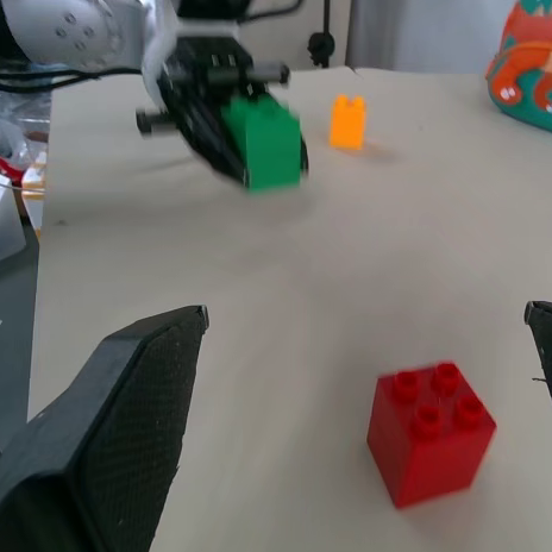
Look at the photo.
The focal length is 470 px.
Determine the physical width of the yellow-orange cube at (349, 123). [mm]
33

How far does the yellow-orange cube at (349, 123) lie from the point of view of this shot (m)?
0.442

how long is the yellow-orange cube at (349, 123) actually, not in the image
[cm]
4.8

